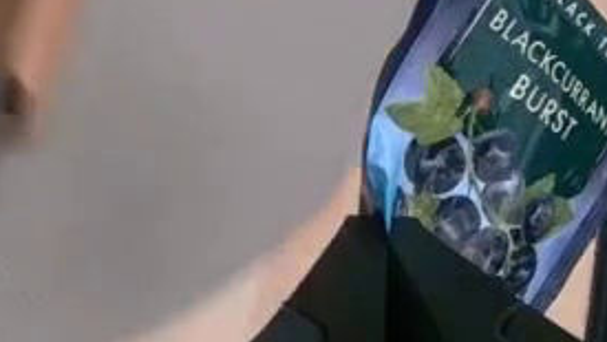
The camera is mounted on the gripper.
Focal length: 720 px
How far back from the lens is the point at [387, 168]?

approximately 10.3 centimeters

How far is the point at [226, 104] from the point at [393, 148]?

approximately 11.7 centimeters

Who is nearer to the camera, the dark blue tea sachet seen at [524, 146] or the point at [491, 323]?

the point at [491, 323]

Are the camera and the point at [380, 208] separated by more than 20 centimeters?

no

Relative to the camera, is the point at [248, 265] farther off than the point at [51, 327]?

yes

